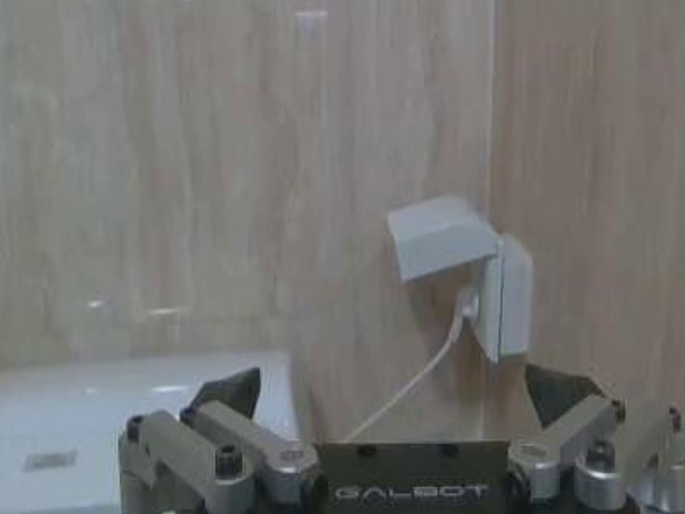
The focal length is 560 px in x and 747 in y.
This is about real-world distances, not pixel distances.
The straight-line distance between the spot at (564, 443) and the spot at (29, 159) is 718mm.
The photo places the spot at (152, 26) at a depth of 674mm.
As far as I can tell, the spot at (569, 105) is 529mm from the camera.
